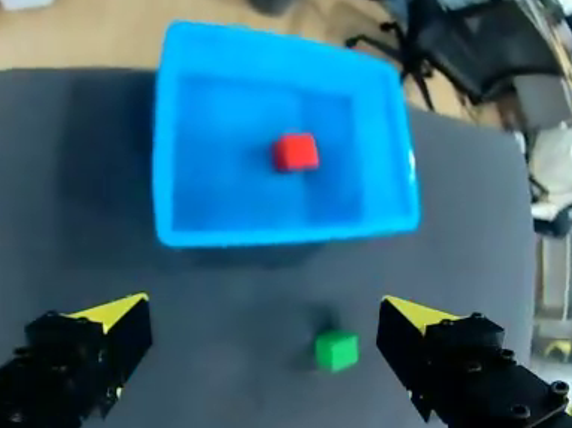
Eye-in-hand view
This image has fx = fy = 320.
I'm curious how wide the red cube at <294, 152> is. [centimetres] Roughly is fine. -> A gripper closing on the red cube at <294, 152> needs an opening of about 4 centimetres.
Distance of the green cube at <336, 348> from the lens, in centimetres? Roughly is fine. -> The range from the camera to the green cube at <336, 348> is 26 centimetres.
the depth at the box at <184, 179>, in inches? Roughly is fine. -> The box at <184, 179> lies at roughly 11 inches from the camera.
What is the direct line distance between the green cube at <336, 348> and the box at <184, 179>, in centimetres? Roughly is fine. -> Taking depth into account, the green cube at <336, 348> and the box at <184, 179> are 21 centimetres apart.
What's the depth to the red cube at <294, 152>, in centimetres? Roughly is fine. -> The red cube at <294, 152> is at a depth of 28 centimetres.
